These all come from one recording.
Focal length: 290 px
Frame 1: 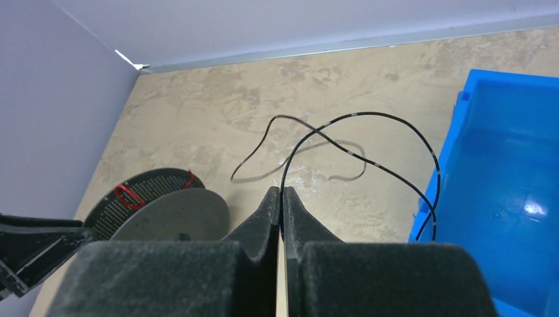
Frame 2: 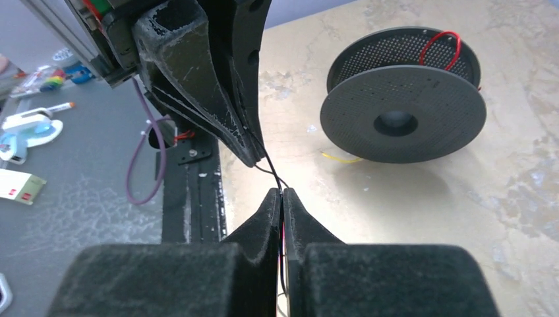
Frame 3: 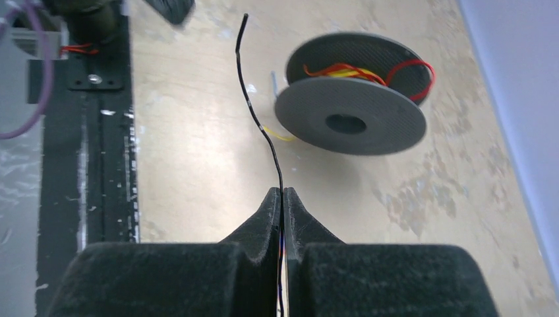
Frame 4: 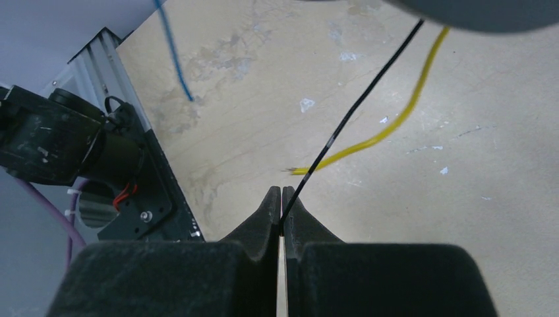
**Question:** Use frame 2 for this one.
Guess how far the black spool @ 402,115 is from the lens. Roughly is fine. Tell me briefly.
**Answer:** Estimated at 0.37 metres.

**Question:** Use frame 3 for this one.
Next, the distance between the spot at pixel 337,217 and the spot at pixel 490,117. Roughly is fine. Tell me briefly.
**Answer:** I'd say 0.42 metres.

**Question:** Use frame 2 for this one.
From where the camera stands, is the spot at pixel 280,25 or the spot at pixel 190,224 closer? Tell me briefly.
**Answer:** The spot at pixel 190,224 is closer.

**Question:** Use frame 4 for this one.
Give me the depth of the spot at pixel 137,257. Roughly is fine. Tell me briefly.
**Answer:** Somewhere near 0.03 metres.

